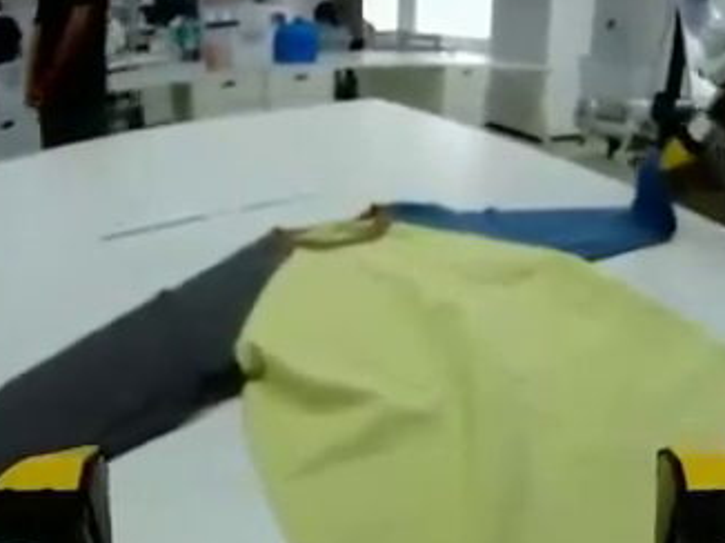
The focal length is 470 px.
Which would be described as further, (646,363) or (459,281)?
(459,281)

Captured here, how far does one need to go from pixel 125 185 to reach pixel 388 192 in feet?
1.29

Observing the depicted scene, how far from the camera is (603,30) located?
3.88 m

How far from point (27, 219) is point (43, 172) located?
0.856 feet

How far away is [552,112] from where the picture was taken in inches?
154.29

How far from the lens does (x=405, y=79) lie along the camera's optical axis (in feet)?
10.56

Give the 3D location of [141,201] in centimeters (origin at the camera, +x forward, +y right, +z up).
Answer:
(58.1, -29.8, 9.2)

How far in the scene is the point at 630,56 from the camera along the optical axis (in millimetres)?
3731

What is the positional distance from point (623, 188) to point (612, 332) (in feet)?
1.42

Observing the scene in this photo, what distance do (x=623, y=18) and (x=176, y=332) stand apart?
4993 millimetres

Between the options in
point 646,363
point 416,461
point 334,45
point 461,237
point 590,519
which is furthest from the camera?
point 334,45

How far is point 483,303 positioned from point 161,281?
28.2 cm

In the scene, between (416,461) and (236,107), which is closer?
(416,461)

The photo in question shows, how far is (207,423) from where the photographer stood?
258 millimetres

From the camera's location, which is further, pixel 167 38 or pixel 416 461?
pixel 167 38

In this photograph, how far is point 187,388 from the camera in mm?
280

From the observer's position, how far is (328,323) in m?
0.34

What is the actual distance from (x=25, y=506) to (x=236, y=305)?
0.978ft

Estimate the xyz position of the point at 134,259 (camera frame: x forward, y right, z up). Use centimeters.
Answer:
(43.9, -23.1, 1.1)

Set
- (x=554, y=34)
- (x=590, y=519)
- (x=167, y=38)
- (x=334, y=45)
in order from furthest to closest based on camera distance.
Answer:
1. (x=167, y=38)
2. (x=554, y=34)
3. (x=334, y=45)
4. (x=590, y=519)

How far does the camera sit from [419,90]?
3.16 m

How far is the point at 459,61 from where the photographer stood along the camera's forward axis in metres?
3.07

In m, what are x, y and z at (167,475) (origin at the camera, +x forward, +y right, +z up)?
(0.223, -0.105, -0.110)
